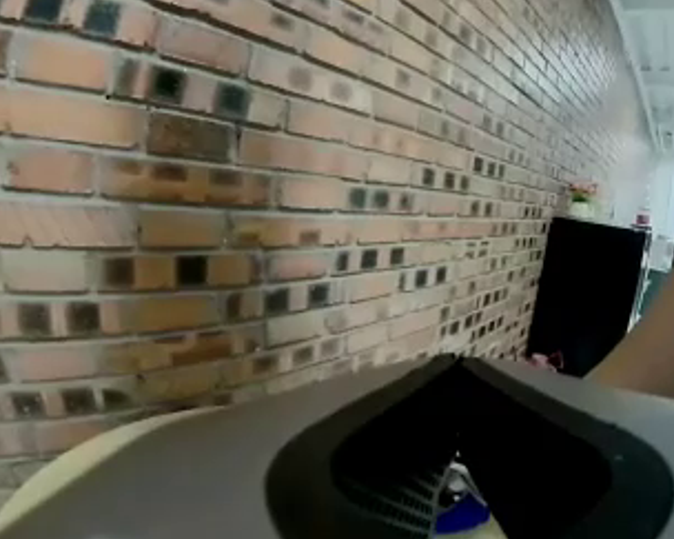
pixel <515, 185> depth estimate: 1.004 metres
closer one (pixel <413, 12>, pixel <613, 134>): pixel <413, 12>
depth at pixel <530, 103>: 0.925 metres
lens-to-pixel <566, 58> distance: 1.012 metres
